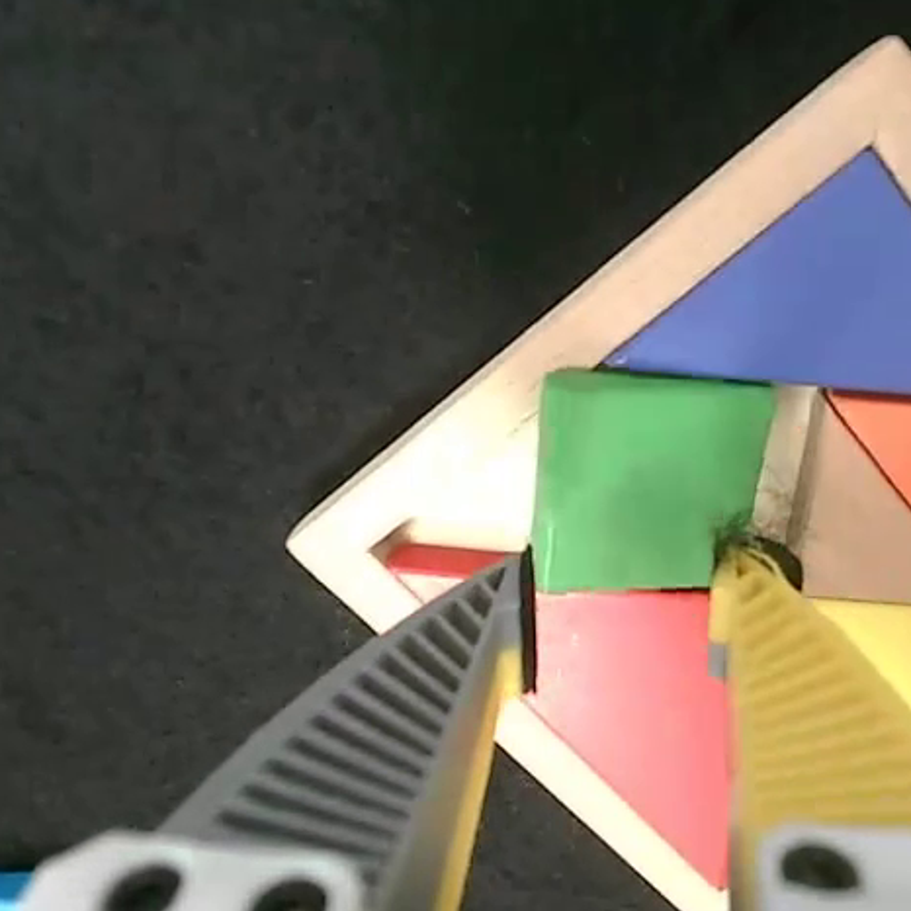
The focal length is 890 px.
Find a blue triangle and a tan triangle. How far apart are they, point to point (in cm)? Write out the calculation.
Blue triangle: at (843, 296), depth: about 12.5 cm
Tan triangle: at (861, 544), depth: about 14.3 cm
Offset across the image: about 3.8 cm
Depth offset = 14.3 - 12.5 = 1.8 cm
Total distance = sqrt(offset across the image^2 + depth offset^2) = sqrt(3.8^2 + 1.8^2) = 4.2 cm
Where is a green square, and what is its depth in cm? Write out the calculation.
Position in the image: (648, 458)
Edge pixels: (538, 478), (754, 492)
Size in pixels = sqrt((754 - 538)^2 + (492 - 478)^2) = 216 px
Actual size: about 3.3 cm
Distance from the camera = focal length * actual size / size in pixels = 890 * 3.3 / 216 = 13.6 cm
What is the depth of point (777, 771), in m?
0.087
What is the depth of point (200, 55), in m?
0.115
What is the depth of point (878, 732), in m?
0.091
